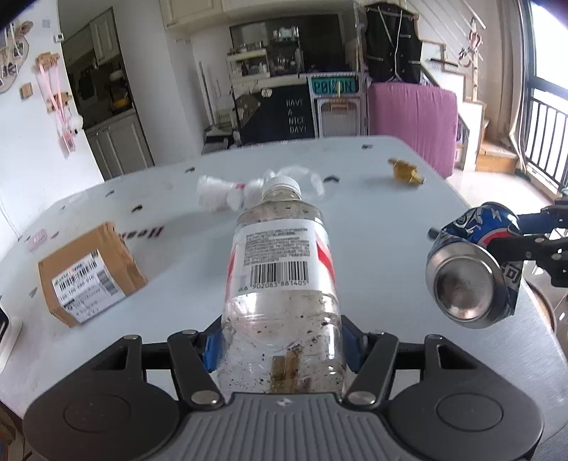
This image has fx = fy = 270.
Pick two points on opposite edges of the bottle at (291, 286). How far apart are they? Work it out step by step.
Actual size ~ 4.8 cm
Opposite edges: (226, 289), (335, 285)
Apparent size = sqrt((335 - 226)**2 + (289 - 285)**2) = 109 px
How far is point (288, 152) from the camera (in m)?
0.565
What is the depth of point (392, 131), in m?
1.644
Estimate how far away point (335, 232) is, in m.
0.326
